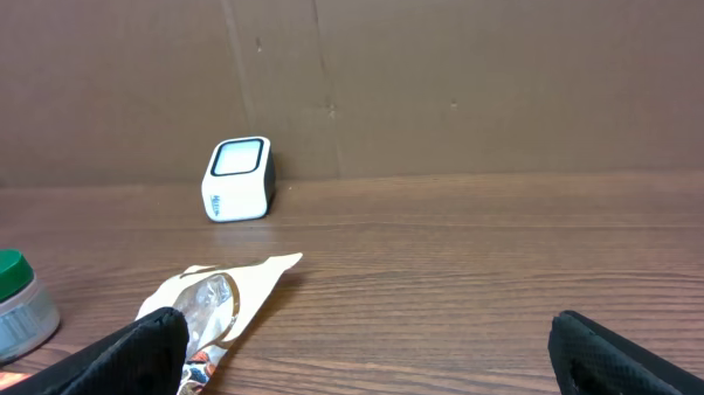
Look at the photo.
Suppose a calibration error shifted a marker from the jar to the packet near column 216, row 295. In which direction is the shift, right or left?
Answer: Right.
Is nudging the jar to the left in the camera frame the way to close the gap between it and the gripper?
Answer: No.
